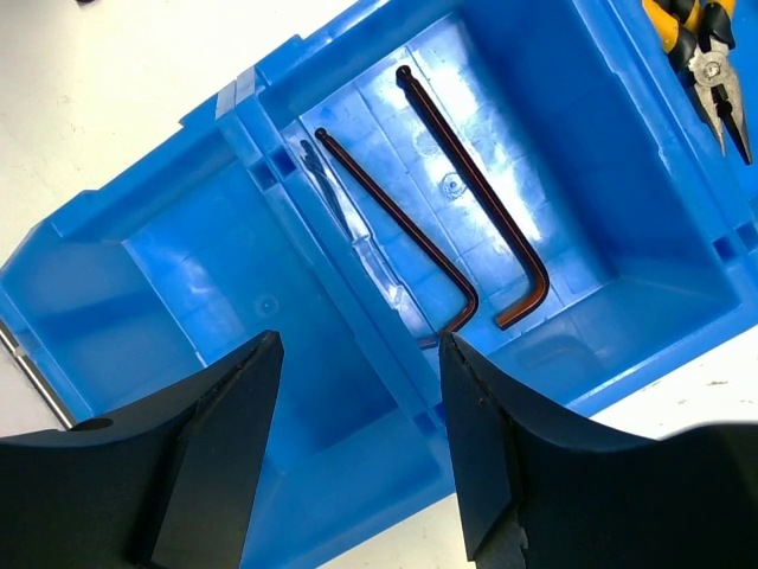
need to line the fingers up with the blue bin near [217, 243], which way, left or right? Left.
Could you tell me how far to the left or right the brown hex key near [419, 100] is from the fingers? 0.031 m right.
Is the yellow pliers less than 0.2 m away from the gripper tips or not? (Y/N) N.
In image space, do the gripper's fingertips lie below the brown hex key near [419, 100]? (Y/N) Y.
